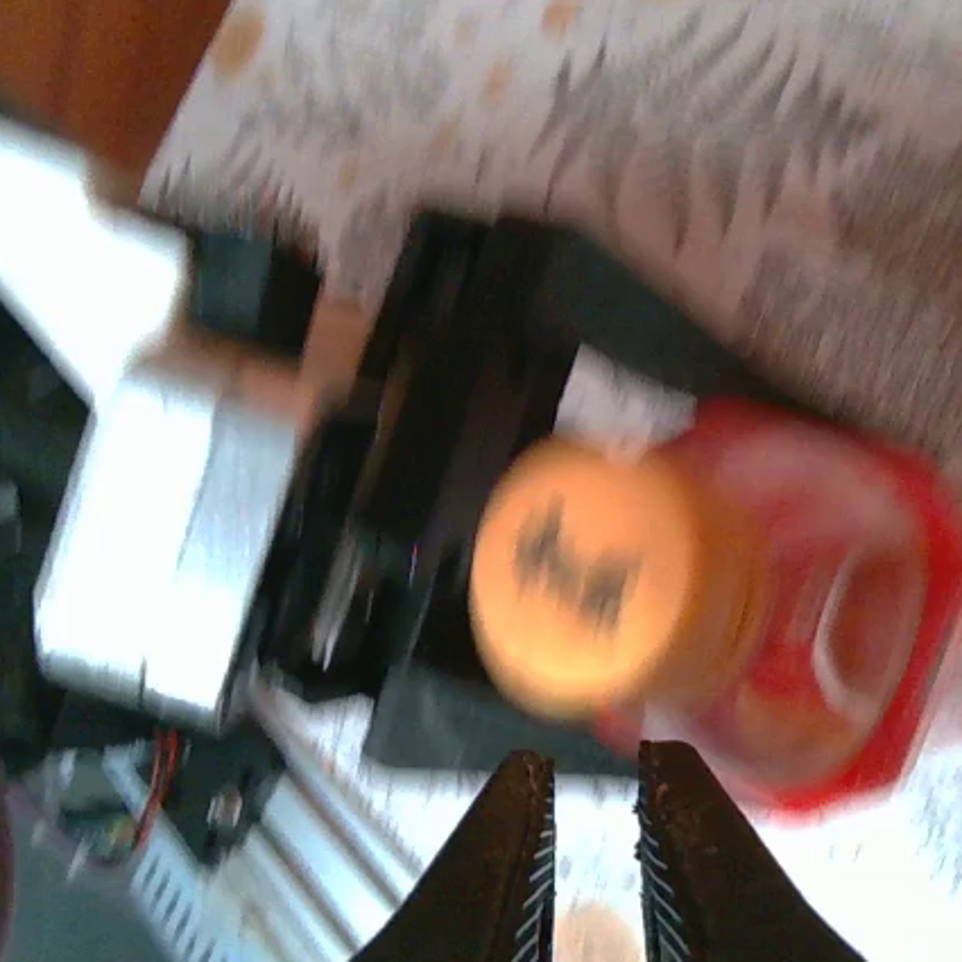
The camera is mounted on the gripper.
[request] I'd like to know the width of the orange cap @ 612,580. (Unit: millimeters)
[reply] 31
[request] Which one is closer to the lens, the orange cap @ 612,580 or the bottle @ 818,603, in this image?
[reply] orange cap
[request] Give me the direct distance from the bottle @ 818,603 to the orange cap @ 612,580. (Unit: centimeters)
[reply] 4.0
